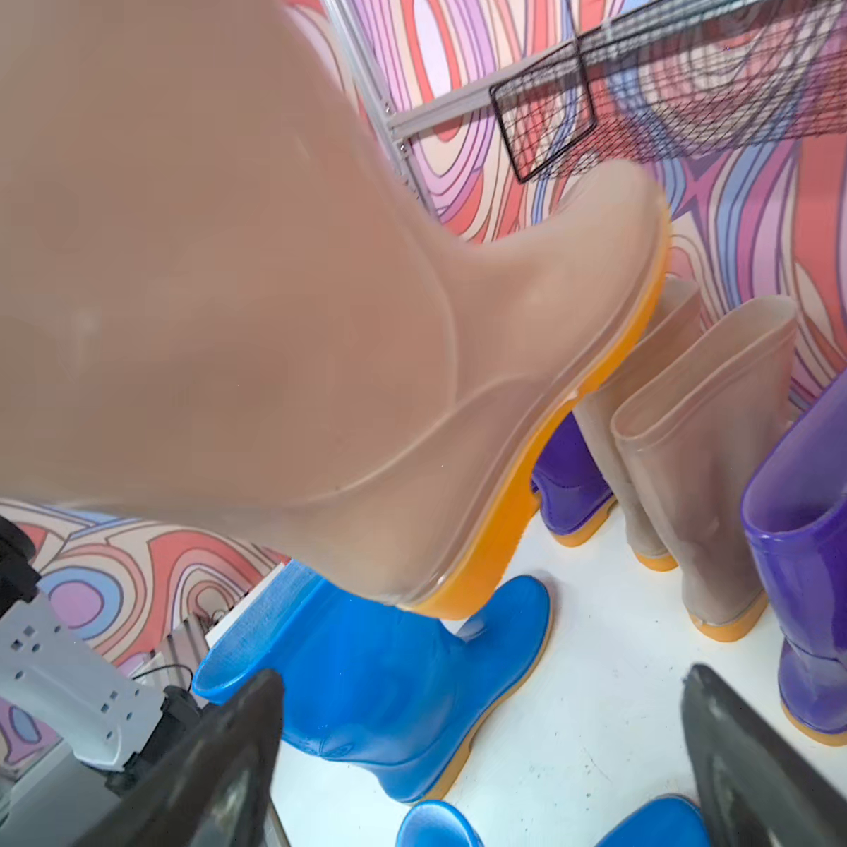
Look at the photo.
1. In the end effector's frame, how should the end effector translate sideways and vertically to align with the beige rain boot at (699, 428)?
right: 14.9 cm, down: 6.5 cm
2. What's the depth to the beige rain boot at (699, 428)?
roughly 33.5 cm
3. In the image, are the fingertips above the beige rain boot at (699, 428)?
no
